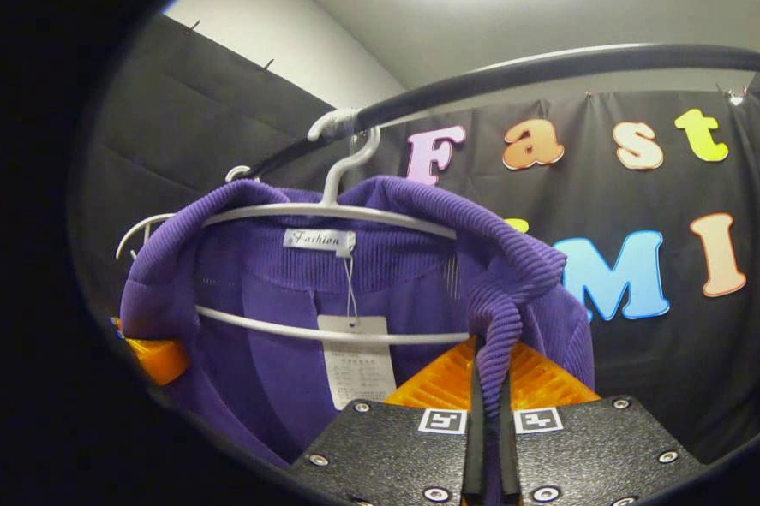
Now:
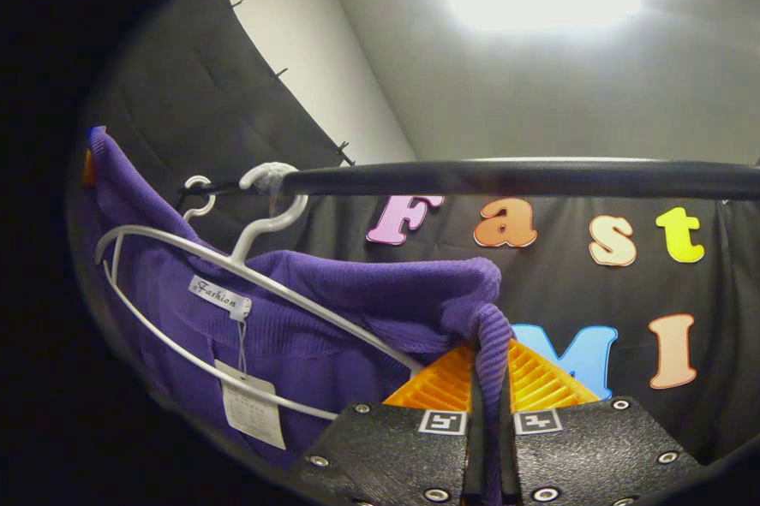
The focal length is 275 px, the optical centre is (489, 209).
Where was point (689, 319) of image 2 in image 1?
[727, 218]
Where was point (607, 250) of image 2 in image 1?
[634, 154]
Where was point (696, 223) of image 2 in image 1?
[714, 123]
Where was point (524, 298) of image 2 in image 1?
[566, 212]
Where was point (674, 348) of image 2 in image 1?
[719, 251]
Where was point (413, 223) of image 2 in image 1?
[441, 163]
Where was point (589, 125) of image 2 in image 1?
[586, 42]
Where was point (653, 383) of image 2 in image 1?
[706, 290]
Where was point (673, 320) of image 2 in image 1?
[712, 220]
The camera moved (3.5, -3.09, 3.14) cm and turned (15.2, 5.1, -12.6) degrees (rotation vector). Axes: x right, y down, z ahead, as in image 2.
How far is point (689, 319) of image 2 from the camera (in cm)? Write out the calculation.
Same point in image 1: (727, 218)
Lens distortion: too large to triangulate
Estimated depth: about 64.8 cm
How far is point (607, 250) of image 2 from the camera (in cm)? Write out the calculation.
Same point in image 1: (634, 154)
Lens distortion: too large to triangulate
Estimated depth: about 88.0 cm
